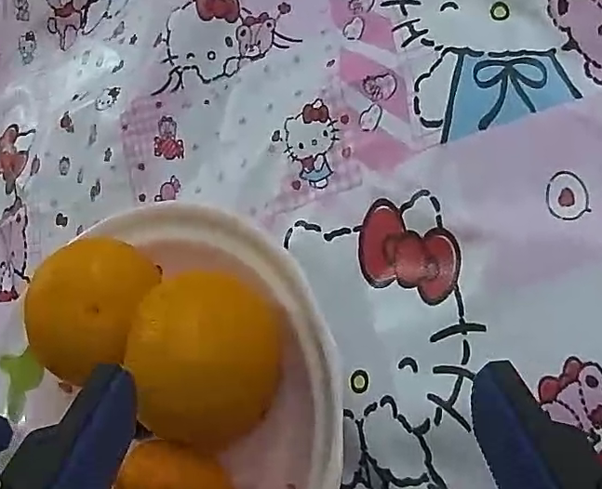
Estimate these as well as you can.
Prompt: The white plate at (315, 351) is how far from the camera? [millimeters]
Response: about 188 millimeters

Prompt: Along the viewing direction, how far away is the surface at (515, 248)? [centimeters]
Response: about 17.3 centimeters

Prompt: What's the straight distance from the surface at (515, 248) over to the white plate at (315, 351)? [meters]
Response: about 0.073 meters

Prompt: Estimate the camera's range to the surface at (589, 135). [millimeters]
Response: about 170 millimeters

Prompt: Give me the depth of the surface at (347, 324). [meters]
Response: about 0.200 meters

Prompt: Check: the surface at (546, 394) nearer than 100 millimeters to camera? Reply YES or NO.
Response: NO

